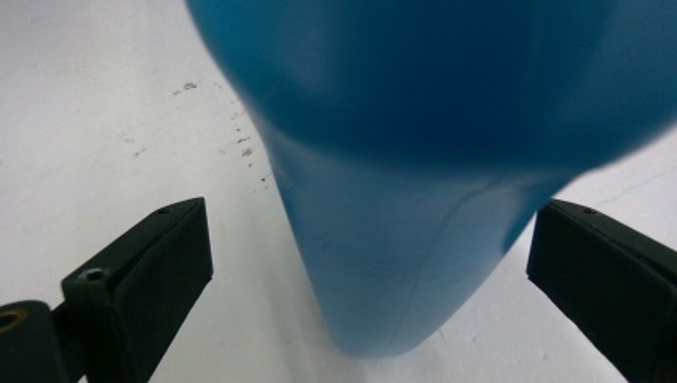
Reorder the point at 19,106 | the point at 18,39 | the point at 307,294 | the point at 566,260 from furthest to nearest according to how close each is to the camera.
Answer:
the point at 18,39 > the point at 19,106 > the point at 307,294 > the point at 566,260

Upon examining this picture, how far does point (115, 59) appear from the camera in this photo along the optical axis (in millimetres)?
256

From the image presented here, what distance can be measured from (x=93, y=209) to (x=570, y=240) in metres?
0.225

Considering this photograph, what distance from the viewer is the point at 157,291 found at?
0.233 feet

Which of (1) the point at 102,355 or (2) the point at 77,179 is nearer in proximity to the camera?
(1) the point at 102,355

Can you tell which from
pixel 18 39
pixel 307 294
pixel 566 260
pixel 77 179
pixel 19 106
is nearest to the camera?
pixel 566 260

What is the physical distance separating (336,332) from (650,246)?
0.117 meters

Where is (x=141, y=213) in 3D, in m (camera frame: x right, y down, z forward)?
(-0.110, 0.012, 0.194)

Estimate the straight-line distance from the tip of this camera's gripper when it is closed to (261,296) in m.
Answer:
0.087

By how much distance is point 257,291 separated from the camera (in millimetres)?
171

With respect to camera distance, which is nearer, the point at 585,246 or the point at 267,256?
the point at 585,246

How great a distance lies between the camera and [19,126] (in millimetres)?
227

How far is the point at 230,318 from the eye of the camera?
0.542 ft

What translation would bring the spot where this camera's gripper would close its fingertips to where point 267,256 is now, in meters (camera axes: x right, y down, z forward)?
(-0.045, 0.027, 0.067)

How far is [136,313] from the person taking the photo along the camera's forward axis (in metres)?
0.064

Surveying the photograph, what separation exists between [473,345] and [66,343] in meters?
0.152

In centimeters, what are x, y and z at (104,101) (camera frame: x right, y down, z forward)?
(-16.0, -6.1, 23.6)

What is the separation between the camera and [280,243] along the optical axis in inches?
7.20

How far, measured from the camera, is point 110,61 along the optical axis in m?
0.255

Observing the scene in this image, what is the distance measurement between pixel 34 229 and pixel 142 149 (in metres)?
0.071

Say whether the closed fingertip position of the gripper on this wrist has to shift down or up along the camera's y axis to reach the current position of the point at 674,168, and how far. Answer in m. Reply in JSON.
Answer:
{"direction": "up", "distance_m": 0.020}

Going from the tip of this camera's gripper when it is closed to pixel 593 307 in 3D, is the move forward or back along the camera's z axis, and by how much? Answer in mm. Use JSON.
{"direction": "back", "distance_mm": 36}

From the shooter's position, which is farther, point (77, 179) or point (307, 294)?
point (77, 179)

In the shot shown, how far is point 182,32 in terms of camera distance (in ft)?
0.883

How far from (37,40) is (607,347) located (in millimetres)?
382

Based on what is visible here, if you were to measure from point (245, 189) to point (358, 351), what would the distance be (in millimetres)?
106

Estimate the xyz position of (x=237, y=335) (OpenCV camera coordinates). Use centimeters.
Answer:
(-4.7, 6.8, 16.1)
